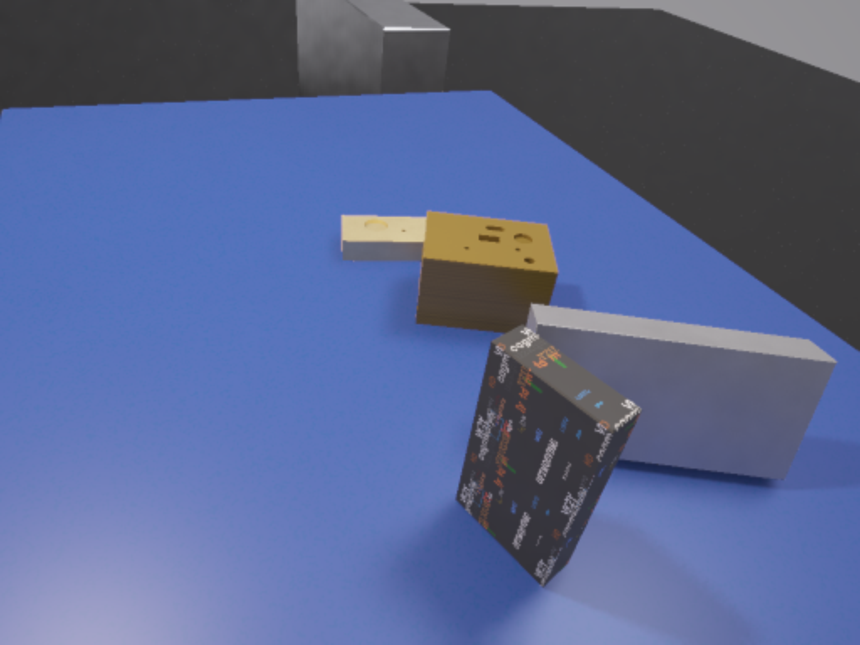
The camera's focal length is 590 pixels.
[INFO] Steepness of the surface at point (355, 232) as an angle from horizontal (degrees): 2
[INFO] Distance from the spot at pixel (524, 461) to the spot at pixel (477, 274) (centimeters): 18.3
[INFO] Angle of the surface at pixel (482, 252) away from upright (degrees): 90
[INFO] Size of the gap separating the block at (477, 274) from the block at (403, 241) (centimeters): 1.8
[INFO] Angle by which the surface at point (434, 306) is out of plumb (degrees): 0
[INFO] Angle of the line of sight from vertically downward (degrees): 51
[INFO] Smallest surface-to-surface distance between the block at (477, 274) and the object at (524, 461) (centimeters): 14.2
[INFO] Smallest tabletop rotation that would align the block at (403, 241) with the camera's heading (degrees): 77
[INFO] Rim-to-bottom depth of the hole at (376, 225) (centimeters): 0.4
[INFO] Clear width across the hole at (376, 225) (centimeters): 2.2
